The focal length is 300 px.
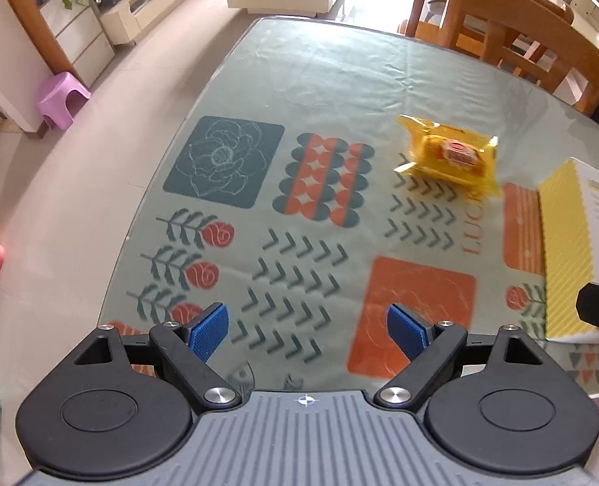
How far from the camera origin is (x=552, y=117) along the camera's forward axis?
1.006ft

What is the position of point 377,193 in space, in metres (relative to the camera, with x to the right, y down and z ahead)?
(0.072, -0.046, 0.269)

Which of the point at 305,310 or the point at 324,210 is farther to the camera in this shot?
the point at 324,210

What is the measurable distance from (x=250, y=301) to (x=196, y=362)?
0.167 meters

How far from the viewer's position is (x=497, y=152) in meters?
0.283

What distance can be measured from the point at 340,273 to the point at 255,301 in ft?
0.239

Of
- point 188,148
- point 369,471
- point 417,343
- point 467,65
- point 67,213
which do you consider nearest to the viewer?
point 369,471

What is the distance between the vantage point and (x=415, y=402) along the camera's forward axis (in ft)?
0.195

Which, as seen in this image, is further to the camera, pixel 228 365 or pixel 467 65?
pixel 467 65

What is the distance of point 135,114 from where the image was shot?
1.314 meters

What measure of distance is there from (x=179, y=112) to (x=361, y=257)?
1.388m

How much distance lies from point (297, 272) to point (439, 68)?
337 millimetres

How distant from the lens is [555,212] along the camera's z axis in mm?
228

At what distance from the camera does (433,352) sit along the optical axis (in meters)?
0.078

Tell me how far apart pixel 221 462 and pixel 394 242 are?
9.26 inches

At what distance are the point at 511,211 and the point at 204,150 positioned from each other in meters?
0.330

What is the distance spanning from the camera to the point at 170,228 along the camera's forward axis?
264mm

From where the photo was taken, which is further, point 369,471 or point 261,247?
point 261,247

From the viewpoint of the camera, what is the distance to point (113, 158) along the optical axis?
123.2 cm

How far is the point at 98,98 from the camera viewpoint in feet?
4.580

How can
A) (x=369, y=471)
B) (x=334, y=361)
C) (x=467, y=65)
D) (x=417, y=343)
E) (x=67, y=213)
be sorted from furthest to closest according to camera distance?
(x=67, y=213), (x=467, y=65), (x=334, y=361), (x=417, y=343), (x=369, y=471)

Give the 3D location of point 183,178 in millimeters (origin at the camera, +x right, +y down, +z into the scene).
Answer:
(-117, -64, 281)

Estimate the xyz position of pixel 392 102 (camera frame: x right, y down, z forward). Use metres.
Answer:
(0.106, -0.161, 0.306)
